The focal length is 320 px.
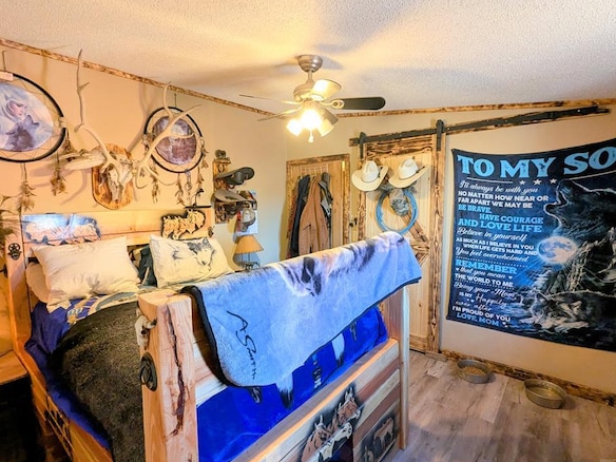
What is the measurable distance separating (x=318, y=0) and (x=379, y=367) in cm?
176

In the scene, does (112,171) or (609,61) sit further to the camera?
(112,171)

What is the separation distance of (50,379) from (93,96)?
192 centimetres

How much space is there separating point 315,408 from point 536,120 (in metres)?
2.63

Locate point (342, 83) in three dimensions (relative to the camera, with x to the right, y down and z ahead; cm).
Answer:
(26, -112, 246)

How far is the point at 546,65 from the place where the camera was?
187cm

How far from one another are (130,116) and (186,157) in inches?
21.4

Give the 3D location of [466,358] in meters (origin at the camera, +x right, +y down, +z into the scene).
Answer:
(1.43, 1.14, 2.91)

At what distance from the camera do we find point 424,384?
2.59 meters

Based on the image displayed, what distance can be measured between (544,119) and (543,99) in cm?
15

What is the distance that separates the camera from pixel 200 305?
2.67 ft

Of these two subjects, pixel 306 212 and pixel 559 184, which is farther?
pixel 306 212

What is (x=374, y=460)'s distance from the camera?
1683mm

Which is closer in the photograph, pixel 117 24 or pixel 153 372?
pixel 153 372

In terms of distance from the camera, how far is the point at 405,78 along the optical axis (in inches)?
88.7

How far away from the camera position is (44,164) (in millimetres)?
2166

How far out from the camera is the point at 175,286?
2.31 metres

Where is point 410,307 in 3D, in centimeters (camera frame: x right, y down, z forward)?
(101, 75, 318)

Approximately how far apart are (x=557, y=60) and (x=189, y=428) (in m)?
2.41

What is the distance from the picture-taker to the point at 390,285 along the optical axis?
5.38 feet

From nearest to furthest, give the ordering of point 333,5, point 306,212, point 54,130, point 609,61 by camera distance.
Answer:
1. point 333,5
2. point 609,61
3. point 54,130
4. point 306,212

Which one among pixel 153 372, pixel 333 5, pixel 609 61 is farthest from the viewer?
pixel 609 61

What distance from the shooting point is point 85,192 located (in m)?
2.37
